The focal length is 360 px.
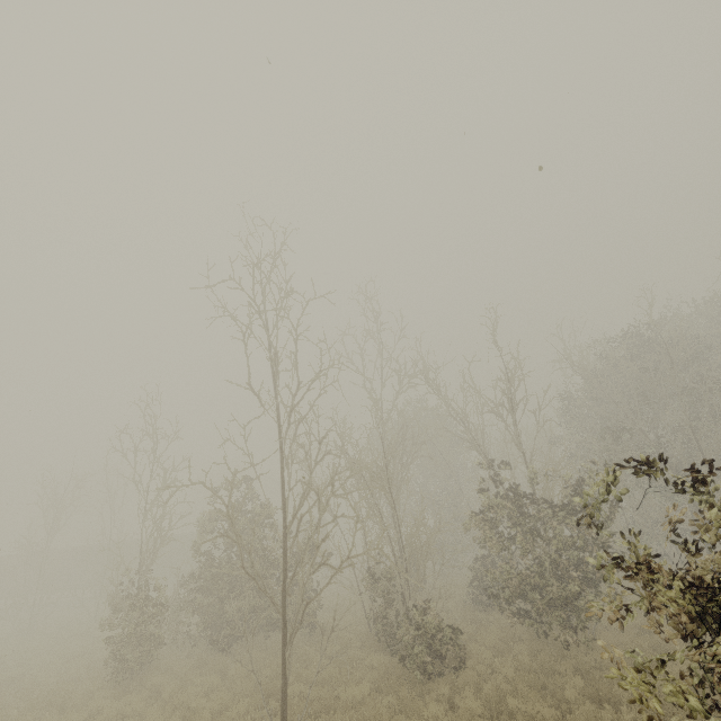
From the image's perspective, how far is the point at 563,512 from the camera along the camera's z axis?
11.2m

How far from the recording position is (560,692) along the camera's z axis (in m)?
8.98

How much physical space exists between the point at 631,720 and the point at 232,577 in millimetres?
14035

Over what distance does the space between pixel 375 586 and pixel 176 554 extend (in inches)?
1238

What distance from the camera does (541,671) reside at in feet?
33.7

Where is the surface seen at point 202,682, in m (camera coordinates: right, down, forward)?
(-5.38, 10.93, 12.25)

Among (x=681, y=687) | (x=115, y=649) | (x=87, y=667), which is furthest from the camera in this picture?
(x=87, y=667)

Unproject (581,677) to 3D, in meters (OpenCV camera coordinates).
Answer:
(6.05, 8.67, 9.85)

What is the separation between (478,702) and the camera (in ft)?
28.6

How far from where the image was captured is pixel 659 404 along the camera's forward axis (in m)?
19.9

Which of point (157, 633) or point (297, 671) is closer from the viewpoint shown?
point (297, 671)

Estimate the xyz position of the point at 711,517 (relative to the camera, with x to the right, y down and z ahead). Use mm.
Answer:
(3082, 1380, 3166)

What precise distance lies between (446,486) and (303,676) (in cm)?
2250

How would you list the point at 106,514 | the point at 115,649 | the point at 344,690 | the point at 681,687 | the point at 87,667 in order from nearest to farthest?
the point at 681,687
the point at 344,690
the point at 115,649
the point at 87,667
the point at 106,514

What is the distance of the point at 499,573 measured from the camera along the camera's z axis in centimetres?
1215

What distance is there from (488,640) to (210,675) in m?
10.1

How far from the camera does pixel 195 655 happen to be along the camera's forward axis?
15.7m

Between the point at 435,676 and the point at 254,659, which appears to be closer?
the point at 435,676

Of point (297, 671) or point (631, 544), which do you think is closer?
point (631, 544)

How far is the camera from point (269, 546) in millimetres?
16016
